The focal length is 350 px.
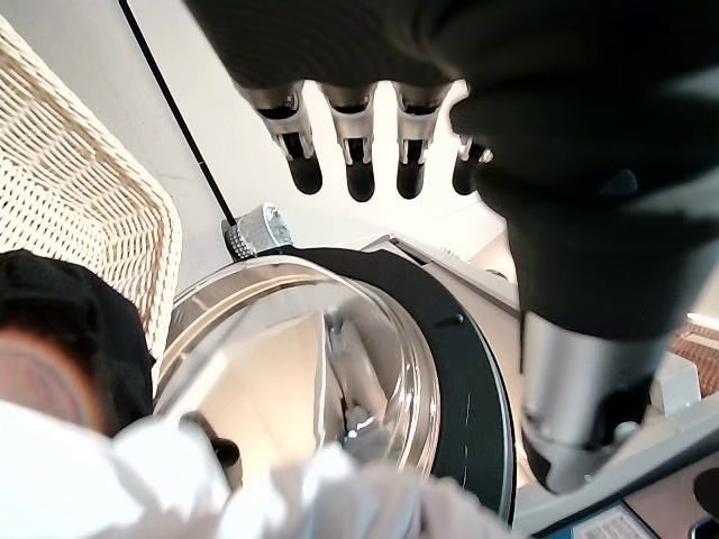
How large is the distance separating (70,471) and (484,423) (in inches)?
9.25

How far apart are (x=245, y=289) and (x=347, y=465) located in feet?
1.064

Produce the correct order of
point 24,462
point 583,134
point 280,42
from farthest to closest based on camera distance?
point 24,462 → point 280,42 → point 583,134

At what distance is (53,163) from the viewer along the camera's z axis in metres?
0.279

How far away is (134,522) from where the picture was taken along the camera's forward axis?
0.130 metres

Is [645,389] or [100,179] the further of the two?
[100,179]

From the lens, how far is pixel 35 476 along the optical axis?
0.117 meters

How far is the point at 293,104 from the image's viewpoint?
11.6 cm

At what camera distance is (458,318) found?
0.324 m

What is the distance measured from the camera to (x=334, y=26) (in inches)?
2.40

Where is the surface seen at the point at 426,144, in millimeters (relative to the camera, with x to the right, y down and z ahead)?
(27, -67, 160)

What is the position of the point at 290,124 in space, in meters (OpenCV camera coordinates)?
(-0.028, -0.060, 0.126)

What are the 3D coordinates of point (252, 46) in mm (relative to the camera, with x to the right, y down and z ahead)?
(-23, -48, 70)

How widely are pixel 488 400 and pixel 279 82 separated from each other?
10.04 inches

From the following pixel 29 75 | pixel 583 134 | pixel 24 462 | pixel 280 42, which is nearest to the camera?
pixel 583 134

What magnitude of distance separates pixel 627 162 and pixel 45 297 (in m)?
0.216

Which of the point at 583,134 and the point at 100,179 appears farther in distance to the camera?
the point at 100,179

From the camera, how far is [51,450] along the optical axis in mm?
123

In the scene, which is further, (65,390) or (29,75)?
(29,75)

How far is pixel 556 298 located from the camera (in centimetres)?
6.5

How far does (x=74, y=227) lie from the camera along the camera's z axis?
0.295 meters

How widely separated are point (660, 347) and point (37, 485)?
0.591 ft
